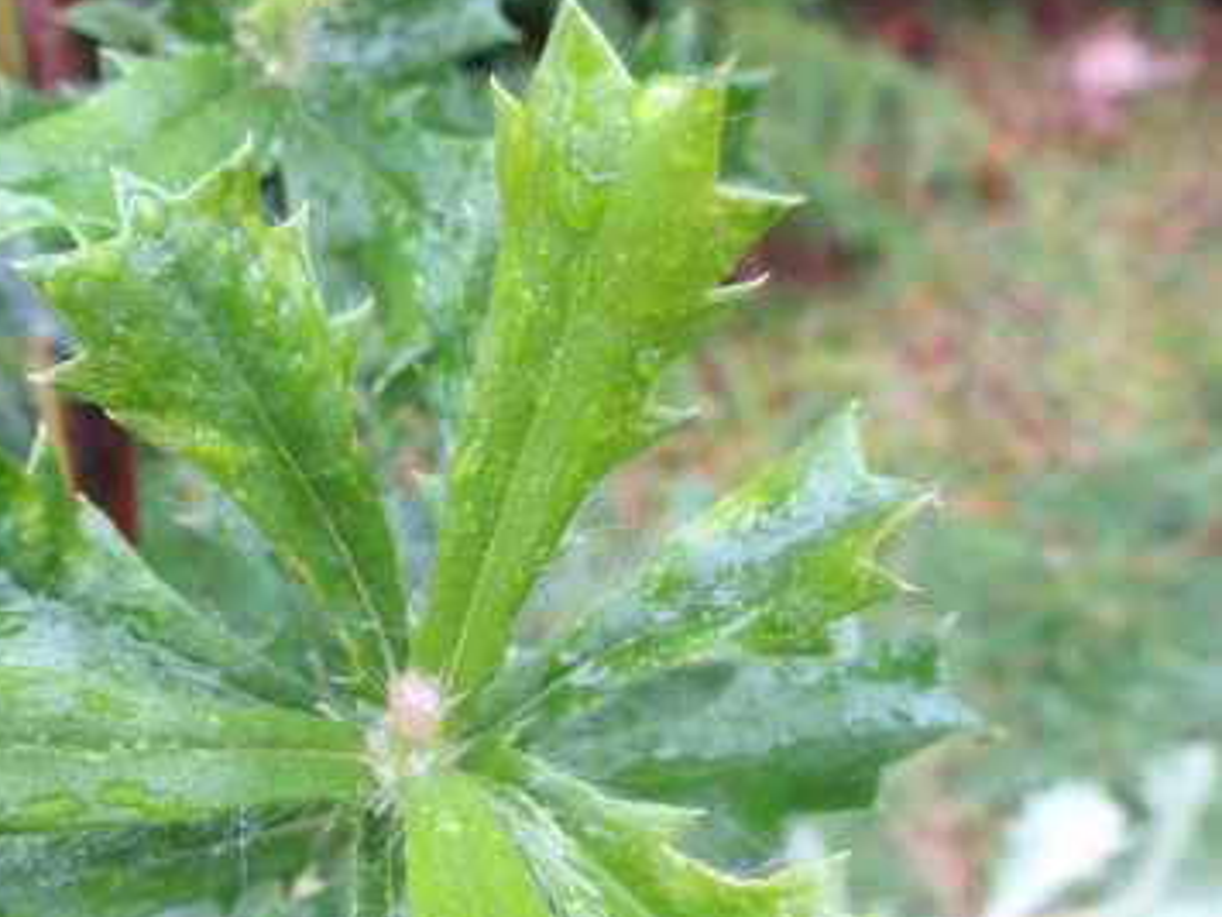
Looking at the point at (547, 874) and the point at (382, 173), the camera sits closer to the point at (547, 874).
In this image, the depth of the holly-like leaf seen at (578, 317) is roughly 26.9 centimetres.
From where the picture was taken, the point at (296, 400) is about 27.9 centimetres away.
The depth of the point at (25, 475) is 28.5 centimetres.
